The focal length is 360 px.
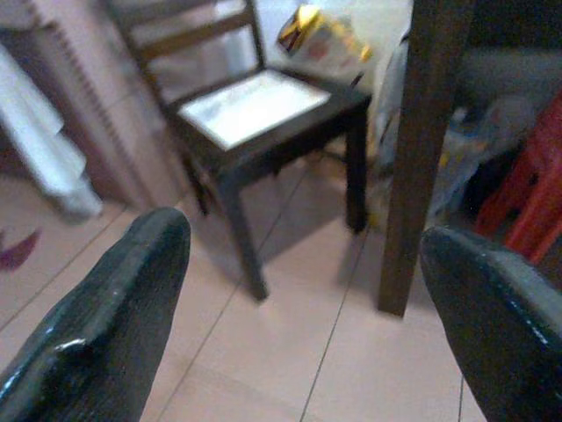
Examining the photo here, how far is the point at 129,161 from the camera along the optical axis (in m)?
0.984

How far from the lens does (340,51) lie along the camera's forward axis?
94.8 cm

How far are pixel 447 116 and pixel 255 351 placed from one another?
24.96 inches

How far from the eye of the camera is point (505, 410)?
68mm

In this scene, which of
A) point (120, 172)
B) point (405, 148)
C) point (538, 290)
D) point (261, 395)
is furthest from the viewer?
point (120, 172)

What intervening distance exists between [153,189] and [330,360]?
0.711 m

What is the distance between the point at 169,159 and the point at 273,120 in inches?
19.76

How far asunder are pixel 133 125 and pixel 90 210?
1.227 feet

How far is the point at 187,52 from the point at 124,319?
118.2 cm

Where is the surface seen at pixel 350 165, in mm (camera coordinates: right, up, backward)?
(164, 111, -865)

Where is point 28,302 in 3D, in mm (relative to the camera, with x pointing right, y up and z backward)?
(-705, -253, -969)

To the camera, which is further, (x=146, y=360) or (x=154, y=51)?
(x=154, y=51)

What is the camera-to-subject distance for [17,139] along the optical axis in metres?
0.916

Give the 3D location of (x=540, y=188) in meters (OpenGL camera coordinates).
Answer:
(0.430, 0.038, -0.586)

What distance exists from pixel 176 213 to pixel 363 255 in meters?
0.900

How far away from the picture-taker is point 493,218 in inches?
32.58

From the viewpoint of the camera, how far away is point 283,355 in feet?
2.616

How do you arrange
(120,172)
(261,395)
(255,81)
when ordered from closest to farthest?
(261,395)
(255,81)
(120,172)

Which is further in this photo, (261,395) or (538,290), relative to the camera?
(261,395)

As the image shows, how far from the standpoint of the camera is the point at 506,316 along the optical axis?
2.57 inches

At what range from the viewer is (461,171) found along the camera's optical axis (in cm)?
81.3

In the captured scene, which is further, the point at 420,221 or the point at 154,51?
the point at 154,51

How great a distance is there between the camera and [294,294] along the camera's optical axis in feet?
2.933
